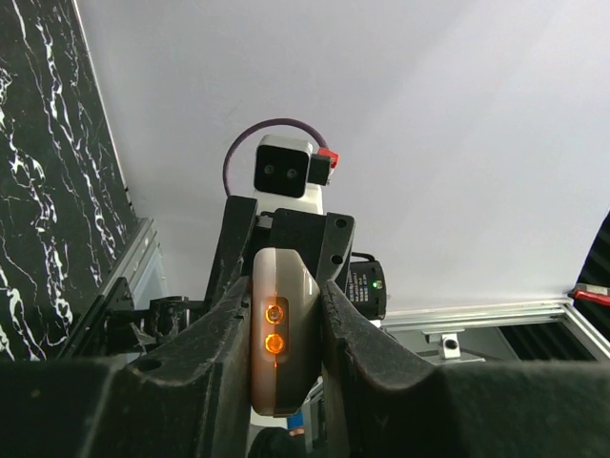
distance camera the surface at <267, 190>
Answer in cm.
roughly 33.2 centimetres

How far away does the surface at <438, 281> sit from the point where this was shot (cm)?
roughly 92.5 centimetres

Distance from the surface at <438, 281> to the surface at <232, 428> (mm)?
roughly 901 millimetres

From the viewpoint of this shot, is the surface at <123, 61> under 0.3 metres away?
no

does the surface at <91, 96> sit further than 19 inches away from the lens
yes

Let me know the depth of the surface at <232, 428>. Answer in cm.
roughly 8.3 centimetres

